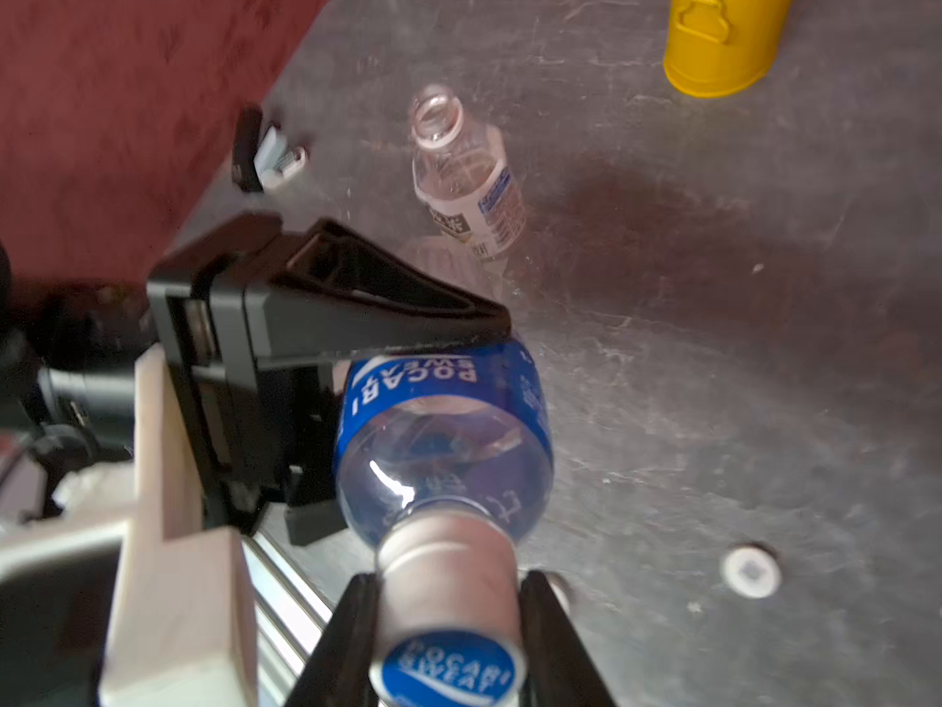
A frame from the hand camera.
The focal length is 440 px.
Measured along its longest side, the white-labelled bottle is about 11.6 centimetres.
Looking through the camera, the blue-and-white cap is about 7.7 centimetres away.
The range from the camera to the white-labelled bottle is 26.8 centimetres.
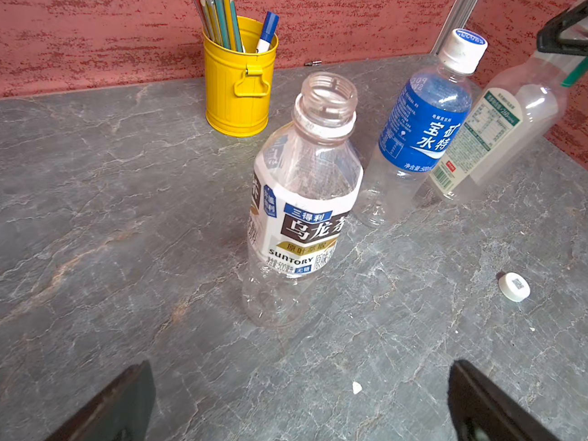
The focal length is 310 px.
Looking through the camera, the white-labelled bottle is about 15.8 centimetres away.
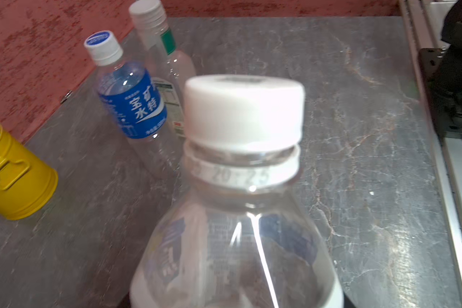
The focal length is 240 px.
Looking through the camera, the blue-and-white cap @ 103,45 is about 24.2 centimetres away.
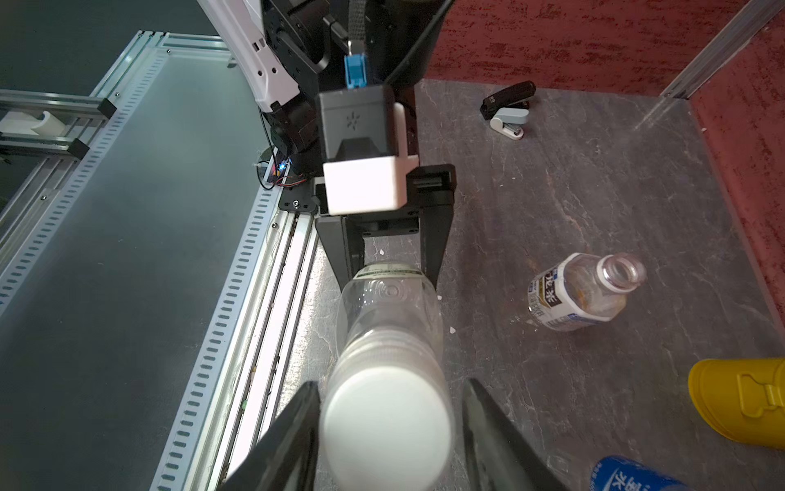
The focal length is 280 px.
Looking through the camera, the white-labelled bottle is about 25.5 centimetres away.
